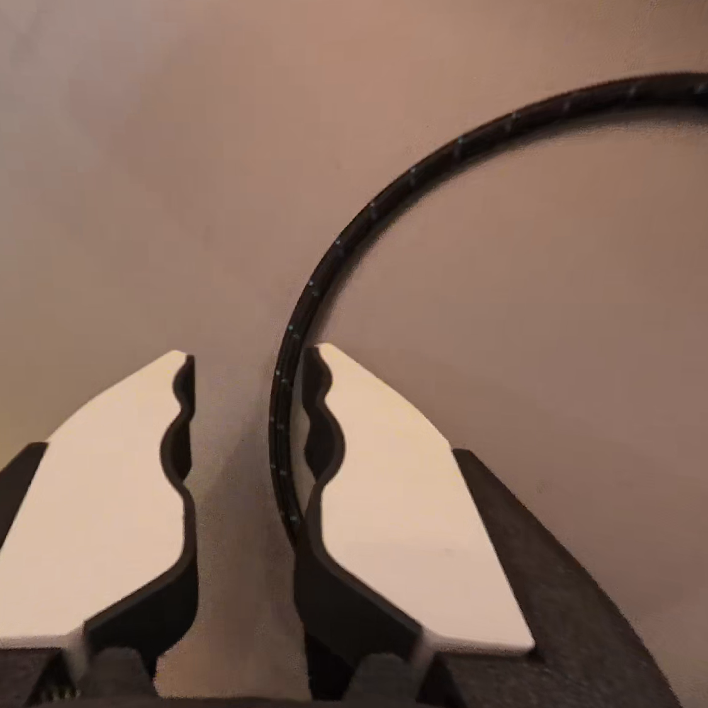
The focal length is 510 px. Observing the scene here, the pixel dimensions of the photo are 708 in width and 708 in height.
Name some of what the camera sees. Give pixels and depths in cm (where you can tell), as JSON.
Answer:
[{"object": "grey table", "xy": [371, 46], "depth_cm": 16.8}, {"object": "black braided HDMI cable", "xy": [345, 242]}]

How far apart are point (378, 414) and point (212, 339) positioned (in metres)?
0.088

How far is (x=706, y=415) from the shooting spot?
0.149 meters

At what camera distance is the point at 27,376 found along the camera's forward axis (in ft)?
0.600

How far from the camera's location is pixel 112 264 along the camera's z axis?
0.179 metres

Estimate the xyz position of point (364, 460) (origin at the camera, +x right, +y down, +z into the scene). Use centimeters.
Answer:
(0.0, 2.0, 9.1)

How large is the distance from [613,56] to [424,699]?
0.163 meters

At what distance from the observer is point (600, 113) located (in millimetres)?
157

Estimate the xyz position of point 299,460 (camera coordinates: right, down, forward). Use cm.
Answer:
(-2.0, 3.6, 16.3)

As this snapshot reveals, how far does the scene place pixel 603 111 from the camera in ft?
0.513

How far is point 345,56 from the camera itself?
0.169m

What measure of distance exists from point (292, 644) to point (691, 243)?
0.163m

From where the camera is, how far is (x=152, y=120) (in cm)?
17.9

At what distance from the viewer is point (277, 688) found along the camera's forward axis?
0.529 feet
